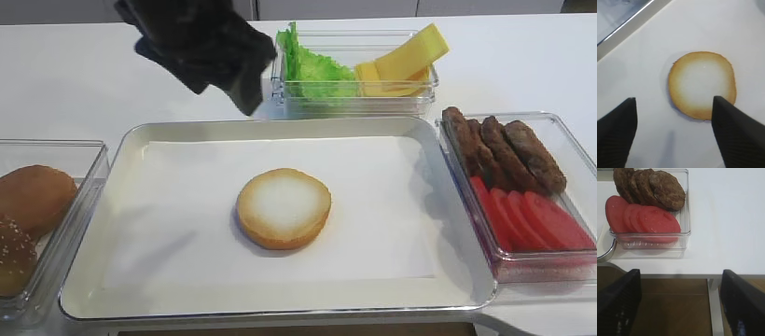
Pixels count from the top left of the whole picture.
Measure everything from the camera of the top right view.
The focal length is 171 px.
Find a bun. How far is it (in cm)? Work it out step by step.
Pixel: (701, 84)
Edge pixels: (699, 51), (704, 120)
Apparent size = sqrt((704 - 699)**2 + (120 - 51)**2) = 69 px
Physical size ~ 9.4 cm
Distance from the camera = focal length * physical size / apparent size = 171 * 9.4 / 69 = 23.3 cm
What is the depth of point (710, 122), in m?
0.251
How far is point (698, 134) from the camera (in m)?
0.251
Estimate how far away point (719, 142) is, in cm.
10.6
